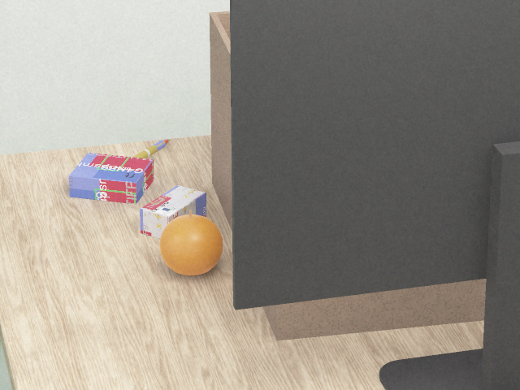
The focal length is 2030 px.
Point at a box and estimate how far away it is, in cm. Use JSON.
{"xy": [111, 178], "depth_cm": 241.3}
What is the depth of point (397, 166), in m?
1.863
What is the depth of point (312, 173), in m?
1.843
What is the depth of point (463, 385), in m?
2.010
